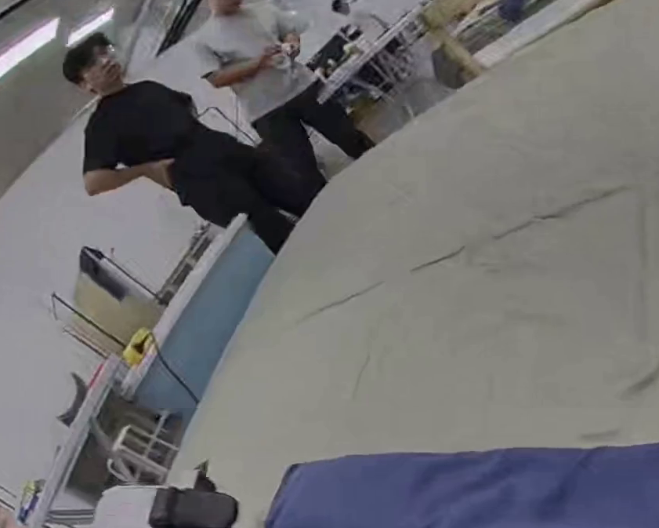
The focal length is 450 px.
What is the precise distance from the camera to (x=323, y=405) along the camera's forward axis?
0.52m

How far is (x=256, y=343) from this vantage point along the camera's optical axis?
3.058 ft

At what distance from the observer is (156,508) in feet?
1.24

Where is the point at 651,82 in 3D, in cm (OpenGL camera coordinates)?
(35.3, 23.9, -40.8)

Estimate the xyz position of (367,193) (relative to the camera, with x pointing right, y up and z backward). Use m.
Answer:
(0.081, 0.158, -0.996)

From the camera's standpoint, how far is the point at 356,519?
1.052ft

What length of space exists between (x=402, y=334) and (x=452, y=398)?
13.9cm

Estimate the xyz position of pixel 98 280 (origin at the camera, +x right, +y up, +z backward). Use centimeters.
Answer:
(-183.5, -4.5, -329.9)

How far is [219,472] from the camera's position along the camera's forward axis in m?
0.67

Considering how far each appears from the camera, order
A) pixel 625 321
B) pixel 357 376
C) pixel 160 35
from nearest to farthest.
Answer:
1. pixel 625 321
2. pixel 357 376
3. pixel 160 35

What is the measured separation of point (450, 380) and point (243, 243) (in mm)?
1010

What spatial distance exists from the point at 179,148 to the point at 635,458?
5.964 feet

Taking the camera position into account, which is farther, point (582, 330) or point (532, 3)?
point (532, 3)

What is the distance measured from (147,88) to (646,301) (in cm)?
201.2

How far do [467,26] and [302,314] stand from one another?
69.14 inches

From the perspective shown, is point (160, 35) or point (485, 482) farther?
point (160, 35)

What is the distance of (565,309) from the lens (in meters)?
0.30

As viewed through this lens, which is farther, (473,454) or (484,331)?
(484,331)

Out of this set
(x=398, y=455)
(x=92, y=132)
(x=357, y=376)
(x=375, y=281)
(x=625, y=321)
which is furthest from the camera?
(x=92, y=132)

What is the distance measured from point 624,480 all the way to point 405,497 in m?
0.17

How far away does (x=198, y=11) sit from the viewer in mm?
7223

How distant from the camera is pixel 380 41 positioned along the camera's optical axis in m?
1.73

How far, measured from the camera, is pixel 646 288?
246mm
